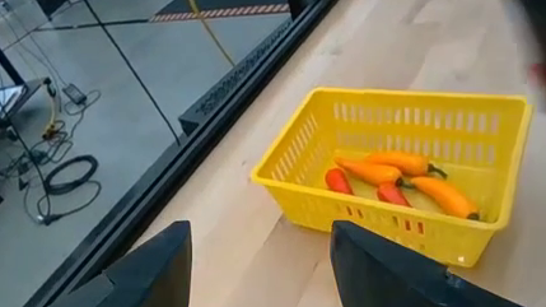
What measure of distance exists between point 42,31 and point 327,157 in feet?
15.99

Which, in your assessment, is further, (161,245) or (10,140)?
(10,140)

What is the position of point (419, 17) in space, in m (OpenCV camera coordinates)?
(0.170, -0.160, 0.517)

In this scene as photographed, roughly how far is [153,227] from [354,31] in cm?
35.0

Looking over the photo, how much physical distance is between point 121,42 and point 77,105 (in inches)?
33.37

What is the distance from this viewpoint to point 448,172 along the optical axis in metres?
0.32

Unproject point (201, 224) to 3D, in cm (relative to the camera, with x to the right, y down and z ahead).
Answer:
(-6.1, 6.0, 34.2)

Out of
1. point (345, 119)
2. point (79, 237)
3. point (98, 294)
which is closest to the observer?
point (98, 294)

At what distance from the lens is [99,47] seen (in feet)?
11.00

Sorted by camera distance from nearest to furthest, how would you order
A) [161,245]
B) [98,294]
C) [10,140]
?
[98,294] < [161,245] < [10,140]

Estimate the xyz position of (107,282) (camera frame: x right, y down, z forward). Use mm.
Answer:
(-28, 22, 66)

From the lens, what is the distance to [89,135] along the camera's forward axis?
2.29m

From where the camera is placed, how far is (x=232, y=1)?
3.18m

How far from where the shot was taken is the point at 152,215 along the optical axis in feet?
1.17

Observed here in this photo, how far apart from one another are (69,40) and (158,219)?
4059 millimetres

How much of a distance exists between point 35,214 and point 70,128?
745mm

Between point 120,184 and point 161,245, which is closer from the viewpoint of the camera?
point 161,245

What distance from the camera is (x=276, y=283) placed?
0.28 meters

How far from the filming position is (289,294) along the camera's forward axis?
0.894ft

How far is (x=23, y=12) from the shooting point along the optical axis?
4421mm

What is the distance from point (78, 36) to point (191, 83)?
6.774ft

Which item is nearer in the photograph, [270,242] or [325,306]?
[325,306]

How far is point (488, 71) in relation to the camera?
40.2 cm
